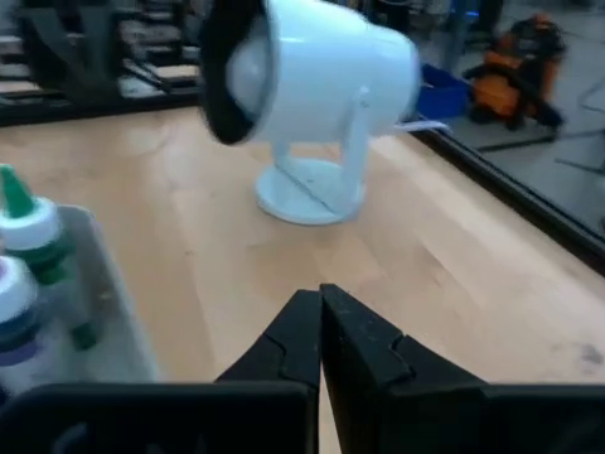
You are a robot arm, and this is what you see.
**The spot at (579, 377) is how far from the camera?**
It's 0.256 metres away.

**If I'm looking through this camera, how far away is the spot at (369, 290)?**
It's 0.303 metres away.

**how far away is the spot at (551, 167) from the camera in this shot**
Roughly 2.299 metres.

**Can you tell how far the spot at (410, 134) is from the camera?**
Approximately 0.517 metres.

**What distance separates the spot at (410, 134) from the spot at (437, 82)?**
About 2.528 metres, straight-line.

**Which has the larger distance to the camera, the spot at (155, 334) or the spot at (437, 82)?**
The spot at (437, 82) lies farther out.

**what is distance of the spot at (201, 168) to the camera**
Roughly 0.427 metres from the viewpoint.

